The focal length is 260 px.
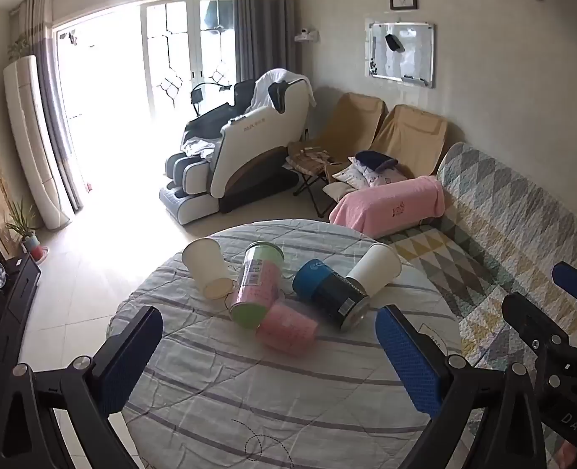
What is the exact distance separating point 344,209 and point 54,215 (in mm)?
2512

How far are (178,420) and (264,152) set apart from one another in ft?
6.10

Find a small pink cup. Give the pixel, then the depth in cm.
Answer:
(288, 330), 30.9 cm

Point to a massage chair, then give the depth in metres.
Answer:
[240, 158], 1.746 metres

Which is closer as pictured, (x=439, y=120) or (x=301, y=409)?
(x=301, y=409)

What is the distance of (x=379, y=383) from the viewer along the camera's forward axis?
0.29 meters

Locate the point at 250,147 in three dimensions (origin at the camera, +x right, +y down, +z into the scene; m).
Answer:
(-0.266, -0.622, 1.751)

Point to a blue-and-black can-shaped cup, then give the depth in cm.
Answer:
(332, 295), 35.5 cm

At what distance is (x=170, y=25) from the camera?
1.79 meters

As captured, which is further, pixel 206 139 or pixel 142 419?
pixel 206 139

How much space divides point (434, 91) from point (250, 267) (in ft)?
5.13

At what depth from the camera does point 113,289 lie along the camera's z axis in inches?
50.42

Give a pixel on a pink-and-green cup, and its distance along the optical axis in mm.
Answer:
(256, 288), 348 mm

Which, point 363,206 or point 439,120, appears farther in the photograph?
point 439,120

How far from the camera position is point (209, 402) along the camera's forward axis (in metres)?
0.26

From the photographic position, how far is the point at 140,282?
135.4 cm

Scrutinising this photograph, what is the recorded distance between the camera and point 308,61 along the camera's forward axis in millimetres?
2249

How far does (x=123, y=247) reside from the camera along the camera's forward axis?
159.4 centimetres

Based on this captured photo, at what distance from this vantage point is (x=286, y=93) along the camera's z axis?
176.9cm

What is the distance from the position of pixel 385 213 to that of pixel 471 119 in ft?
2.72

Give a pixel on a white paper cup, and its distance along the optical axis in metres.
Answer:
(208, 269), 0.391 metres

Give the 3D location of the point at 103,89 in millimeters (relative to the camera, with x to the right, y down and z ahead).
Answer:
(-1961, -1587, 1932)

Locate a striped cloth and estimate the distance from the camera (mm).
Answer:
(273, 397), 276 mm
